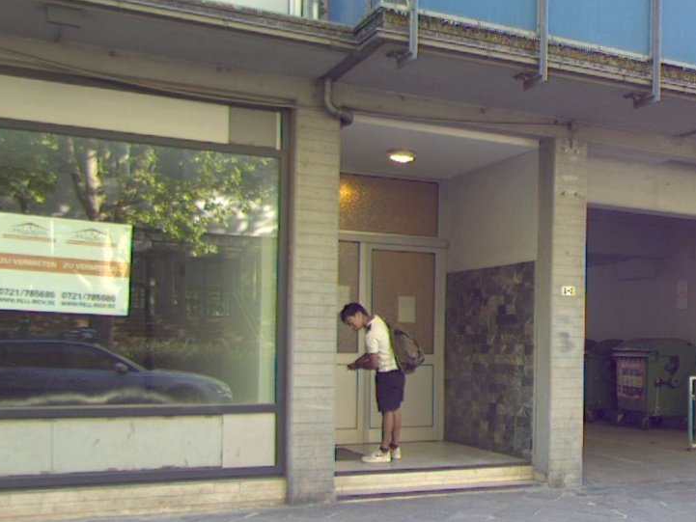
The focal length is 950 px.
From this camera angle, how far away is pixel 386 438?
9.68 meters

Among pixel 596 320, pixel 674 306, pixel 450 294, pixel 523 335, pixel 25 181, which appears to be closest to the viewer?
pixel 523 335

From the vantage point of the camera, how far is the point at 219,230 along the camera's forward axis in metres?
10.4

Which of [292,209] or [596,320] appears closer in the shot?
[292,209]

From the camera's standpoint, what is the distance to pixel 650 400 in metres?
14.5

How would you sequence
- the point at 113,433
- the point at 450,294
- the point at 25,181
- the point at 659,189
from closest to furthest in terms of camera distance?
the point at 113,433 < the point at 659,189 < the point at 450,294 < the point at 25,181

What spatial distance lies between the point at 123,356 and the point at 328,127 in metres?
11.3

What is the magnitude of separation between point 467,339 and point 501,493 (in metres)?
2.76

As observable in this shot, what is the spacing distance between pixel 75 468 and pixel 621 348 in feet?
31.8

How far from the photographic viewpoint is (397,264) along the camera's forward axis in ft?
37.7

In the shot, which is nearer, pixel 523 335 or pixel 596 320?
pixel 523 335

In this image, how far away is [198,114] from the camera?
837 centimetres

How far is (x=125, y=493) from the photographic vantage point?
800 cm

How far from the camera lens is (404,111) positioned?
8.88m

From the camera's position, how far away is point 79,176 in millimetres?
10554

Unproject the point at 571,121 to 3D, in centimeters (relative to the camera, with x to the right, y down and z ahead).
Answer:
(225, -137, 944)

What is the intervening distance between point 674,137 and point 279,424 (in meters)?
5.05

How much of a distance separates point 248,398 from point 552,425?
2.95 metres

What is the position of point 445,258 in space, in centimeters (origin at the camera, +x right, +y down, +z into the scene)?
(118, -4, 1148)

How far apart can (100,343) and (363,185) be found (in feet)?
38.7

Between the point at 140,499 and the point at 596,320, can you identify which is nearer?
the point at 140,499

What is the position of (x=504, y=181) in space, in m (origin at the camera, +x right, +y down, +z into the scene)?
(1.67, -0.82, 10.13)

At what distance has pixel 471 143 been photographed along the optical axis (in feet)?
32.3
